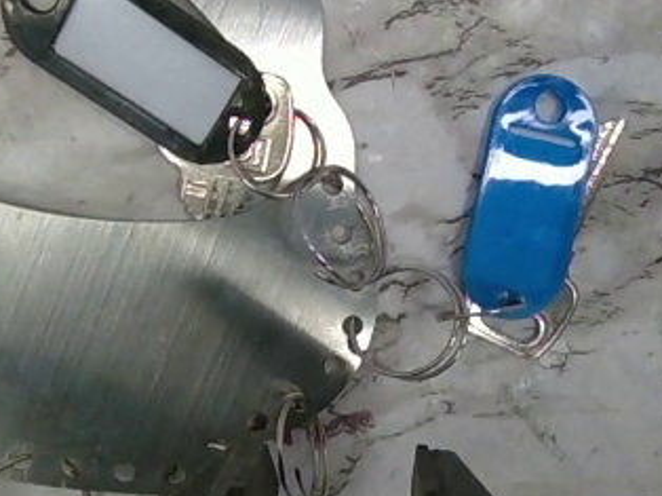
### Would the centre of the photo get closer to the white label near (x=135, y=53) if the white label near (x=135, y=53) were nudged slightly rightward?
yes

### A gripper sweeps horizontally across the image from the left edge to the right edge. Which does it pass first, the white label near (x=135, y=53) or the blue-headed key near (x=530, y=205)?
the white label

